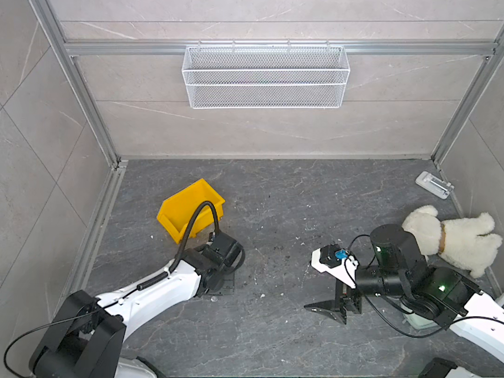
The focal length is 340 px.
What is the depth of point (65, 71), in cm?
96.6
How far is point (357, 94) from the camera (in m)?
1.050
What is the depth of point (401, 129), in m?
1.180
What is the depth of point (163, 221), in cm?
101.4
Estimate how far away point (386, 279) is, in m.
0.589
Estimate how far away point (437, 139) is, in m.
1.223
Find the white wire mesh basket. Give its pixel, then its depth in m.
(234, 80), 1.029 m
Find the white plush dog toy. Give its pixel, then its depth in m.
(465, 243), 0.913 m
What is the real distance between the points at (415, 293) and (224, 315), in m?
0.505
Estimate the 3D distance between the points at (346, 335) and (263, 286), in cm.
24.0
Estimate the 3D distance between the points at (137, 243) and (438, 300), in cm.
80.9
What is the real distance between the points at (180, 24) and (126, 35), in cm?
15.5
